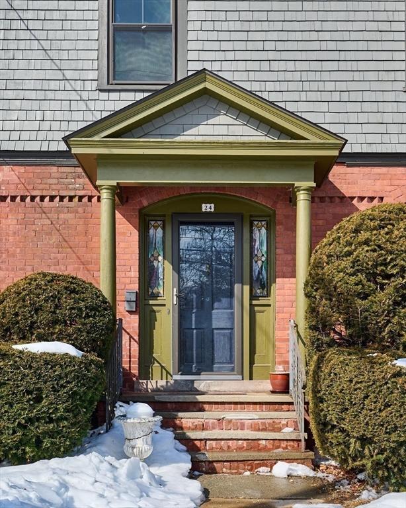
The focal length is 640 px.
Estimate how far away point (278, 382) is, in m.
8.027
